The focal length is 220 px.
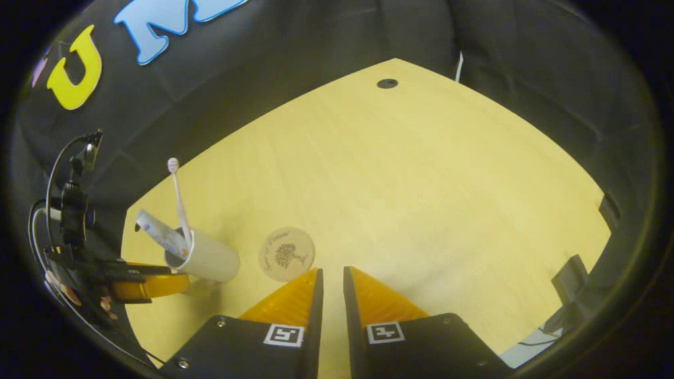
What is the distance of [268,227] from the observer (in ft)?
1.116

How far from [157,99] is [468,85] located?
979 mm

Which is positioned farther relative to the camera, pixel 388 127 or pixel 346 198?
pixel 388 127

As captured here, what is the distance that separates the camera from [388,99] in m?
0.452

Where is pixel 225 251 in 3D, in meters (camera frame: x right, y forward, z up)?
(-0.170, 0.287, -0.110)

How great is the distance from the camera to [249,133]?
0.545 m

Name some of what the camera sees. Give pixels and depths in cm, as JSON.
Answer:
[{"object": "cup", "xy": [212, 260], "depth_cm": 25.1}, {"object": "coaster", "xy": [287, 254], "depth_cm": 29.8}]

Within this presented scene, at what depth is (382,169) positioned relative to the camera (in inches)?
13.54

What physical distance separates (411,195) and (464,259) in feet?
0.426

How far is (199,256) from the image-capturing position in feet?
0.753

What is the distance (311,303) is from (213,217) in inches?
14.95

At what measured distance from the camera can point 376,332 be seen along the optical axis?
0.069 meters

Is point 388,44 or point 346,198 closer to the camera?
point 346,198

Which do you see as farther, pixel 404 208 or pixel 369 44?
pixel 369 44

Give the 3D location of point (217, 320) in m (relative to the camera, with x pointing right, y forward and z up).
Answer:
(-0.052, 0.067, -0.067)

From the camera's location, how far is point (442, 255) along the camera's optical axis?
0.238 m

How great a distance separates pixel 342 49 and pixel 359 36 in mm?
76

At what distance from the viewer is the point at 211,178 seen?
48.0 cm
